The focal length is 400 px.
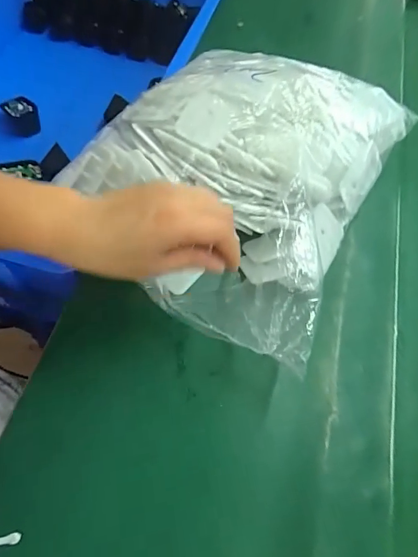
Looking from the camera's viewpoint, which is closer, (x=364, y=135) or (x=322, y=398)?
(x=322, y=398)

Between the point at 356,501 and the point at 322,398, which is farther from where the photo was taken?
the point at 322,398

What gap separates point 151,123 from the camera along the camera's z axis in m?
0.378

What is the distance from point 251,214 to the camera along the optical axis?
370 millimetres

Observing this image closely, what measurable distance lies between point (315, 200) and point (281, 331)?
146mm

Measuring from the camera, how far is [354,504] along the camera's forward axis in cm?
29.5

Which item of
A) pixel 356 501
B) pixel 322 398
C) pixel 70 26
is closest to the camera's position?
pixel 356 501

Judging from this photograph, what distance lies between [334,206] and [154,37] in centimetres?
52.8

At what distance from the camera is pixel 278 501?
1.003 feet

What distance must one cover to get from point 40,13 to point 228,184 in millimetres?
637

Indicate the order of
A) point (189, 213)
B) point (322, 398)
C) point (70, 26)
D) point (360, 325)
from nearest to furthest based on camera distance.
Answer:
point (189, 213)
point (322, 398)
point (360, 325)
point (70, 26)

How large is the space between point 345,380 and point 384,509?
3.83 inches

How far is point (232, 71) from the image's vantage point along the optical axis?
40.2 cm

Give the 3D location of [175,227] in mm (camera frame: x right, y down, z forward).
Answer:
(-22, -33, 260)

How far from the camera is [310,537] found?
28.8cm

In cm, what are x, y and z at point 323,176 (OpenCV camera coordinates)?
(10.6, -9.5, 37.3)

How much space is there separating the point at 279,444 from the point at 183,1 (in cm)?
74.9

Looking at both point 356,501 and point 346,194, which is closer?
point 356,501

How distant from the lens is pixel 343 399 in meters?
0.335

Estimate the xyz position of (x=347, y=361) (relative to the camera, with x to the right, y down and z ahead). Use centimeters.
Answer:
(12.2, 7.3, 35.2)

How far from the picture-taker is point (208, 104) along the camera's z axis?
14.92 inches

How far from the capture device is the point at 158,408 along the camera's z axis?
341mm

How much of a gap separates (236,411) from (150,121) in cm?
27.3
